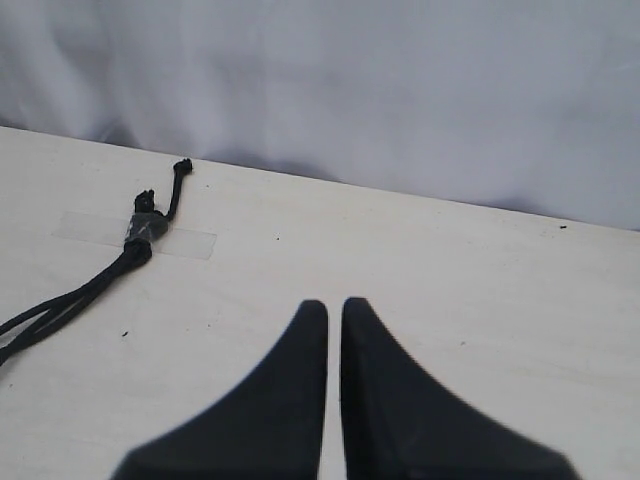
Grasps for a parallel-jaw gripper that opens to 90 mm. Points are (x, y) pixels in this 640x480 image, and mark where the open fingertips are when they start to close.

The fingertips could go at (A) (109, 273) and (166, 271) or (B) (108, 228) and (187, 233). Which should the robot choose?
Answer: B

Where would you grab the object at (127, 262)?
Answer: [[115, 236], [172, 241]]

